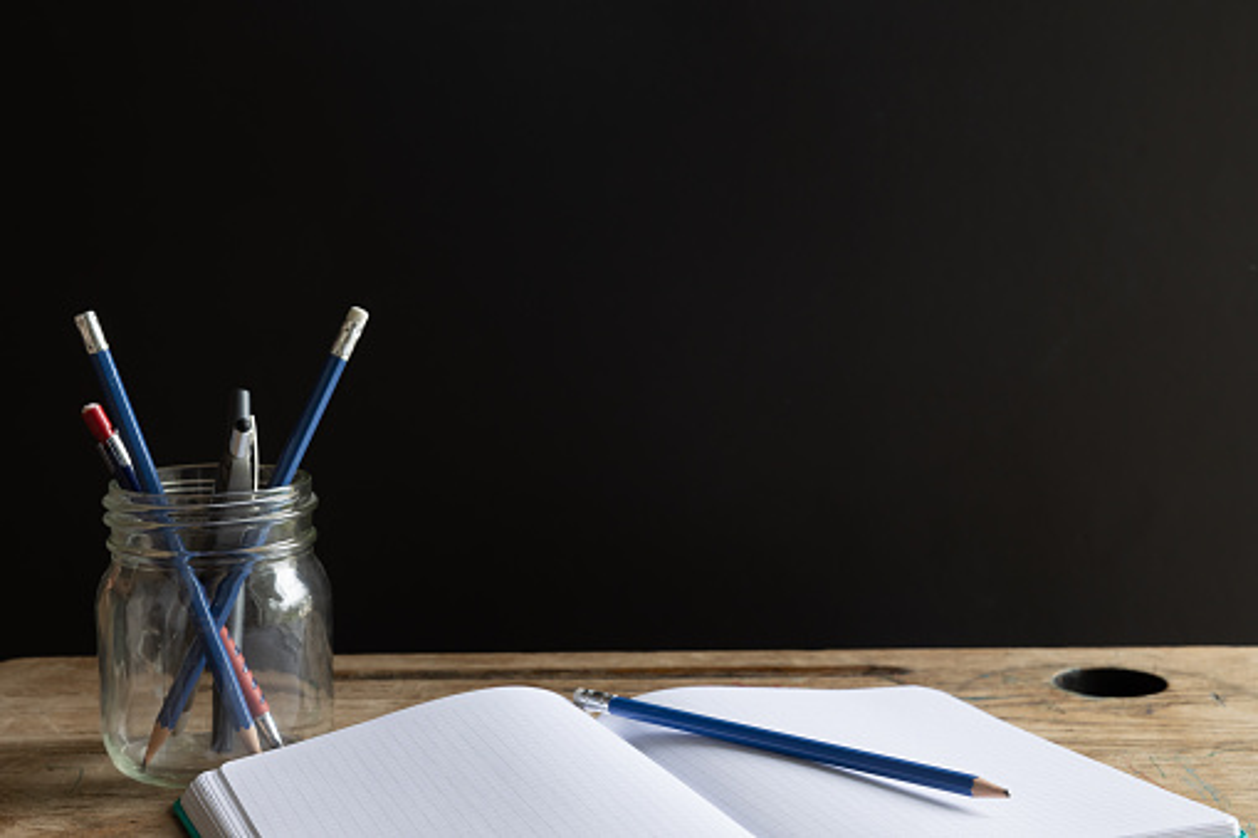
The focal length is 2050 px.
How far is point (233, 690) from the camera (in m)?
0.749
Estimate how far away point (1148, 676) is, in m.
0.896
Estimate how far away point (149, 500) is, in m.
0.750
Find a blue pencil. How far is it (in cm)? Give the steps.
Location: (154, 485)
Opposite edges: (85, 312), (253, 747)
Span in pixels = √((253 - 85)² + (747 - 312)²) = 466 px
Physical span ≈ 17.2 cm
Depth = focal length × physical span / span in pixels = 2050 × 17.2 / 466 = 75.7 cm
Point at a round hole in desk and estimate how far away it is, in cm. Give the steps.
Location: (1108, 683)
Opposite edges: (1054, 681), (1165, 683)
Span in pixels = √((1165 - 1054)² + (683 - 681)²) = 111 px
Physical span ≈ 4.9 cm
Depth = focal length × physical span / span in pixels = 2050 × 4.9 / 111 = 90.5 cm
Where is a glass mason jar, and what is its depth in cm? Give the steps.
Location: (174, 636)
Opposite edges: (181, 784), (216, 468)
Span in pixels = √((216 - 181)² + (784 - 468)²) = 318 px
Physical span ≈ 11.8 cm
Depth = focal length × physical span / span in pixels = 2050 × 11.8 / 318 = 76.1 cm
